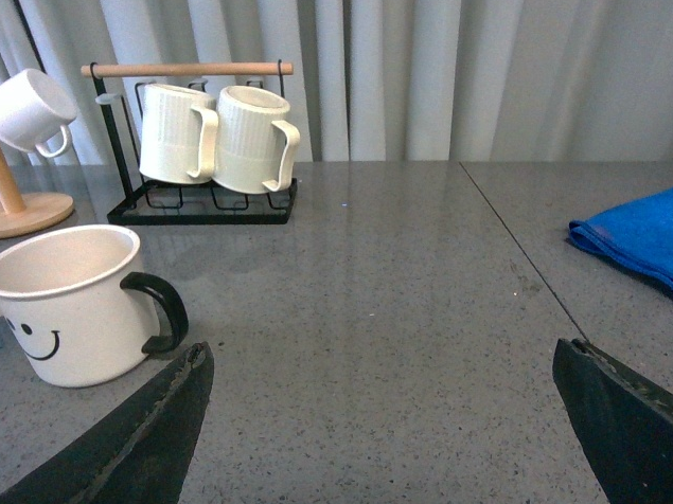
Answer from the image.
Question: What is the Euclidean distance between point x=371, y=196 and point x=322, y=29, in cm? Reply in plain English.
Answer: A straight line from point x=371, y=196 to point x=322, y=29 would be 27.4 cm long.

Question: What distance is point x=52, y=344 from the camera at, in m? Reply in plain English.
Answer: From the viewpoint of this photo, point x=52, y=344 is 0.265 m away.

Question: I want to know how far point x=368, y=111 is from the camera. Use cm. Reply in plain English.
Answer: The camera is separated from point x=368, y=111 by 69.9 cm.

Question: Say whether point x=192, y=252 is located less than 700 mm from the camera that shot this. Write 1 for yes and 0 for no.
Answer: 1

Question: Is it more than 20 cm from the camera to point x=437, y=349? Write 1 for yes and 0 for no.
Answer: 1

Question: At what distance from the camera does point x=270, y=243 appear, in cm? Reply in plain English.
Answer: From where the picture was taken, point x=270, y=243 is about 47.5 cm away.

